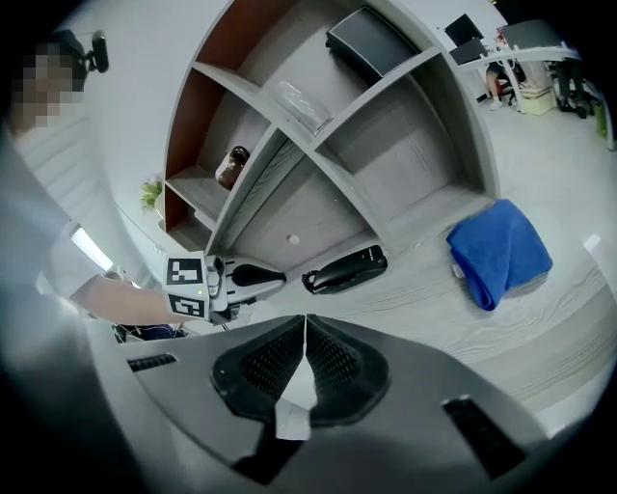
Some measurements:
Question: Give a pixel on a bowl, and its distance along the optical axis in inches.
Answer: I can't tell, because I don't see any bowl.

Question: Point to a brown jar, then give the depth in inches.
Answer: (x=232, y=167), 11 inches

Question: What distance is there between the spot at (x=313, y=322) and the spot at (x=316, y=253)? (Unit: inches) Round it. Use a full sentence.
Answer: The vector from the spot at (x=313, y=322) to the spot at (x=316, y=253) has a length of 18 inches.

